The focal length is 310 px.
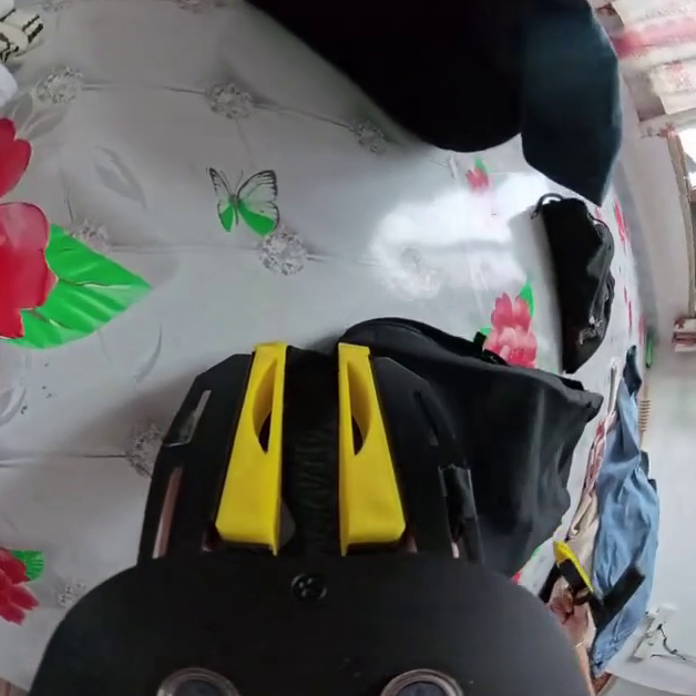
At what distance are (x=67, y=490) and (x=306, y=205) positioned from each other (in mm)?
255

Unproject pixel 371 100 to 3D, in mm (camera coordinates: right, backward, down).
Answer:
(29, -251, -244)

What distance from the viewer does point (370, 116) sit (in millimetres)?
250

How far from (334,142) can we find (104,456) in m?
0.29

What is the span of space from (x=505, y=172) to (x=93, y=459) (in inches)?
22.79

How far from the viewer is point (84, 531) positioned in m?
0.13

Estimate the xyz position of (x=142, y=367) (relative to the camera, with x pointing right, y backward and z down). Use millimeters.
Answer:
(-120, -157, 12)

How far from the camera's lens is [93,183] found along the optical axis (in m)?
0.13

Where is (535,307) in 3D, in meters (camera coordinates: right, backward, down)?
(0.292, -0.434, -0.061)

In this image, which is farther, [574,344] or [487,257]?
[574,344]

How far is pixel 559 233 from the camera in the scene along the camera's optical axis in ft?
1.48

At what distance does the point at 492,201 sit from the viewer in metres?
0.37

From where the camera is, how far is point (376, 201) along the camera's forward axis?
0.25 metres

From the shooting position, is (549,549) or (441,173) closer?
(441,173)

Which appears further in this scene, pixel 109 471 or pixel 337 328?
pixel 337 328

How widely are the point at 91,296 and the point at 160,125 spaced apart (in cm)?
12.3

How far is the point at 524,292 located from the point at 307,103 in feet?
1.22

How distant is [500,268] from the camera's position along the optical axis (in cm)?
37.0

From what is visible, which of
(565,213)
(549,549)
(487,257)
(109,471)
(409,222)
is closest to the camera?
(109,471)

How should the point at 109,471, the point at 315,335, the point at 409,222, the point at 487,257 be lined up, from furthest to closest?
1. the point at 487,257
2. the point at 409,222
3. the point at 315,335
4. the point at 109,471

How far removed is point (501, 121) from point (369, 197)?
0.14m

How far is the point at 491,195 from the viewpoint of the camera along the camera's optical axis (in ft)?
1.20

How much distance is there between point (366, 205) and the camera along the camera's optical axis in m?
0.25
